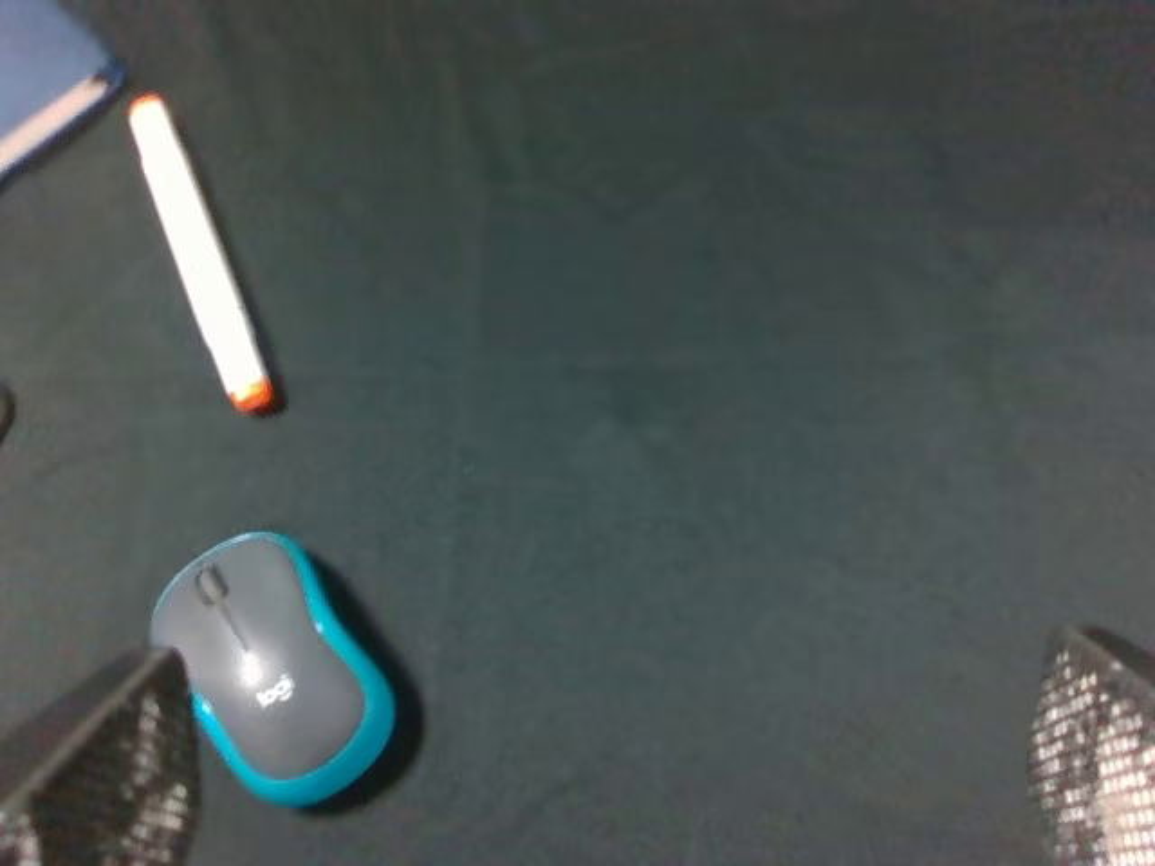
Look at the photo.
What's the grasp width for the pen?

21 millimetres

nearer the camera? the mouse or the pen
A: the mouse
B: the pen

A: the mouse

